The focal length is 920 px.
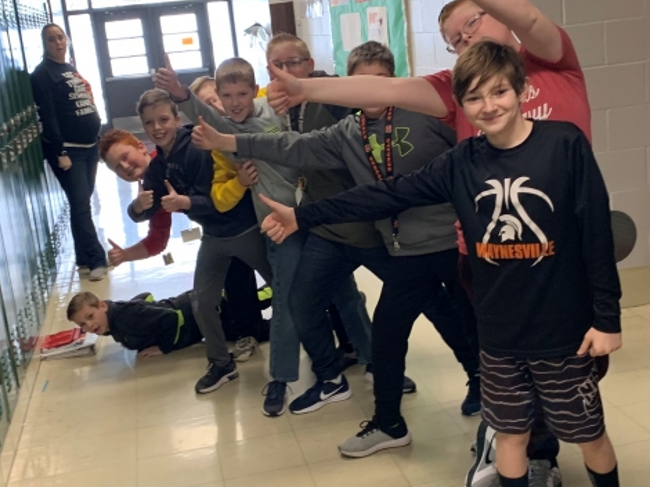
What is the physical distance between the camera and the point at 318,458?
323cm

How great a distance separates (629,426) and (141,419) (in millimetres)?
1881

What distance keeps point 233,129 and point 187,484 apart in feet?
4.35

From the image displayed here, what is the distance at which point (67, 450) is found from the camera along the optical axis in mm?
3529

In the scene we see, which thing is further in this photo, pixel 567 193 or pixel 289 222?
pixel 289 222

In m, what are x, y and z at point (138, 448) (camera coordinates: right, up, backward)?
(-0.69, -0.77, -3.47)

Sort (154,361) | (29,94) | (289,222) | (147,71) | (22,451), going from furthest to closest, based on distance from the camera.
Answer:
(147,71) → (29,94) → (154,361) → (22,451) → (289,222)

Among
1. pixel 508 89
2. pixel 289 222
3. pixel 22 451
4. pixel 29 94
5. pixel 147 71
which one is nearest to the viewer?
pixel 508 89

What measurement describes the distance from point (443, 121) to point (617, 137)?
1.73 m

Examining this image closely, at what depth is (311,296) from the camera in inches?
136

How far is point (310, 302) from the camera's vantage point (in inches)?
137

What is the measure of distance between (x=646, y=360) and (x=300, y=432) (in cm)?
145

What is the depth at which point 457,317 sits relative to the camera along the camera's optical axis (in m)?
3.15

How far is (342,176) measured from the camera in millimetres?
3301

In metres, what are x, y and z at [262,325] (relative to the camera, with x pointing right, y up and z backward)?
(-0.30, -0.40, -4.48)

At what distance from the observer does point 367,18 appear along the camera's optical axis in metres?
6.64

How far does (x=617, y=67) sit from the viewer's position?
164 inches

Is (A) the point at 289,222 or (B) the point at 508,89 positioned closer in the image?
(B) the point at 508,89

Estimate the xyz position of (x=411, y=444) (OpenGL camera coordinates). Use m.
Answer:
(0.30, -0.71, -3.24)

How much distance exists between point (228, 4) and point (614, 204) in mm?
13304

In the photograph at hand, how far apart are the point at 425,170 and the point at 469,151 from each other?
147mm

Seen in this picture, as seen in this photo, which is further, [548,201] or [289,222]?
[289,222]

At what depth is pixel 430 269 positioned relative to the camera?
9.67 feet
